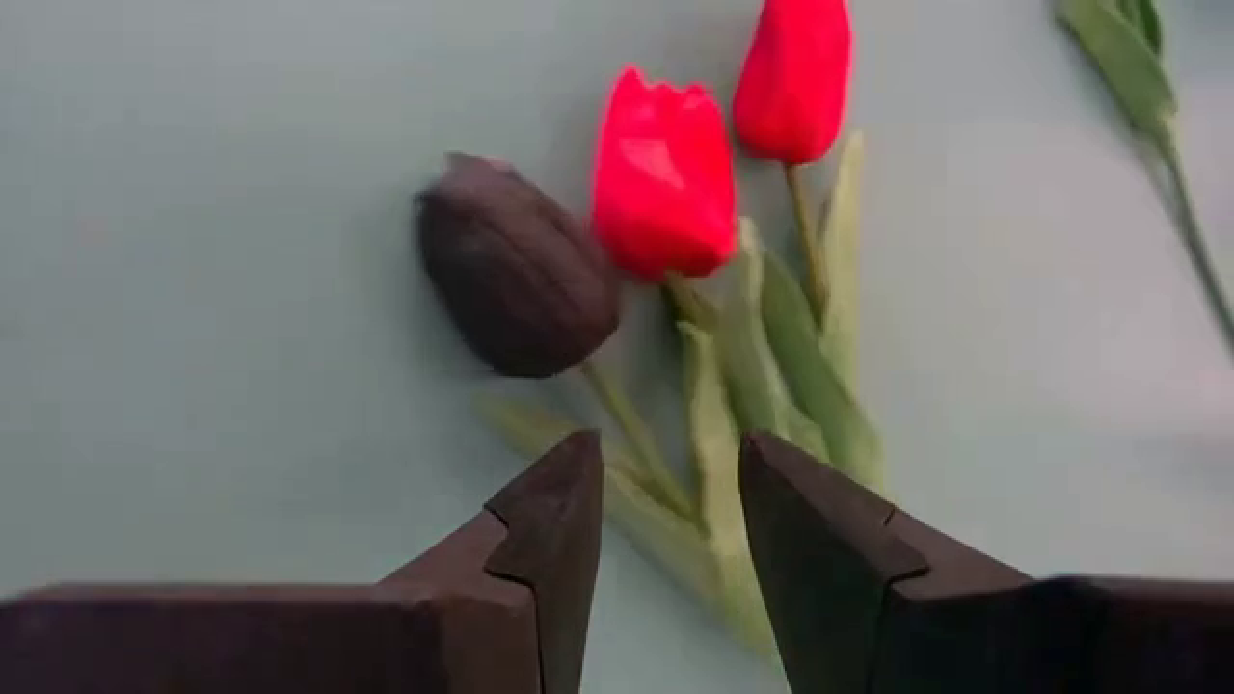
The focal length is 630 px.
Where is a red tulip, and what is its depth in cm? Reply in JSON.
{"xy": [662, 213], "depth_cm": 13.4}
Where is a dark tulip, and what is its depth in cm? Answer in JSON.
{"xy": [521, 270], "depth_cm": 11.6}
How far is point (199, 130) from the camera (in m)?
0.115
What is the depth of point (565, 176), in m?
0.149
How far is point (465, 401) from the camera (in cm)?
13.8
